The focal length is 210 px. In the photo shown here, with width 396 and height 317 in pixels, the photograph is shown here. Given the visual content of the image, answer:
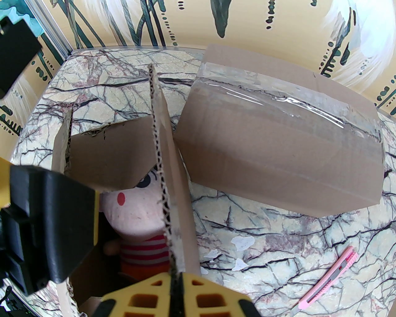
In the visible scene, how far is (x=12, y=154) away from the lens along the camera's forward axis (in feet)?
1.409

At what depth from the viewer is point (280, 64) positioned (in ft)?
0.615

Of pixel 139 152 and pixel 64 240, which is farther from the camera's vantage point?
pixel 139 152

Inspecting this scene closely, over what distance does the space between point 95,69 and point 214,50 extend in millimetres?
393

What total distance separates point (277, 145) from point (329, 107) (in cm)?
7.6

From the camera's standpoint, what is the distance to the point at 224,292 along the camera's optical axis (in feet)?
0.221

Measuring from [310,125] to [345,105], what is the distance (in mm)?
61

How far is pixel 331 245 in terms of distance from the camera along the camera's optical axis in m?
0.253

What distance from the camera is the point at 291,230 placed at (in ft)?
0.915

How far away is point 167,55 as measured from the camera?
0.449 meters

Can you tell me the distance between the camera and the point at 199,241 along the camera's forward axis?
0.297m

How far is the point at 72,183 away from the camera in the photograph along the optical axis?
8.9 cm

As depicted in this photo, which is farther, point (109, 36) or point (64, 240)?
point (109, 36)

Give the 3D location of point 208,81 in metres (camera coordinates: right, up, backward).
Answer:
(0.029, 0.076, -0.187)

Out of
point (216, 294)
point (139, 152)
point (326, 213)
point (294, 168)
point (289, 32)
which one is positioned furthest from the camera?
point (289, 32)

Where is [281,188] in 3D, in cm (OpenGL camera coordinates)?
(10.6, -2.8, -19.3)

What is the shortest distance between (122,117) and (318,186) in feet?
1.183
